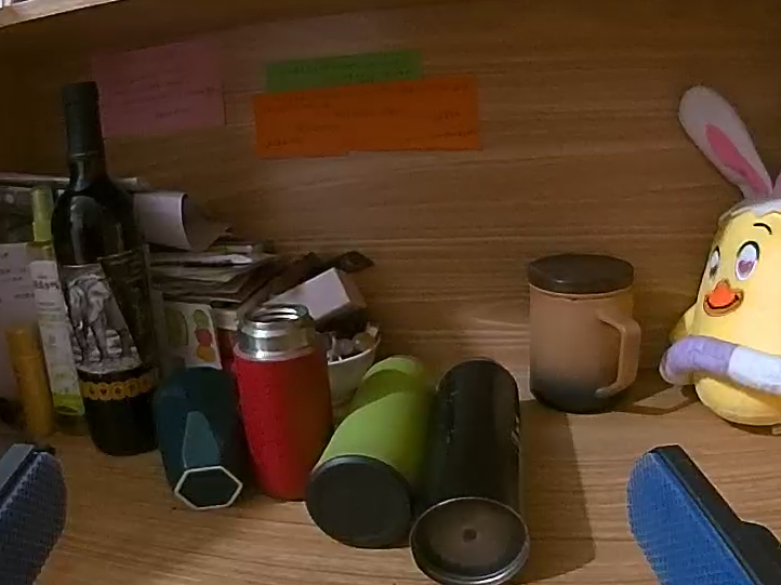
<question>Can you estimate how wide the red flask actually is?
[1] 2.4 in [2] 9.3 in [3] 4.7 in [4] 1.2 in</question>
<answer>[1]</answer>
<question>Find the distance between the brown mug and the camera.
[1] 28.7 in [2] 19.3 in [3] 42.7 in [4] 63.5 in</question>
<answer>[2]</answer>
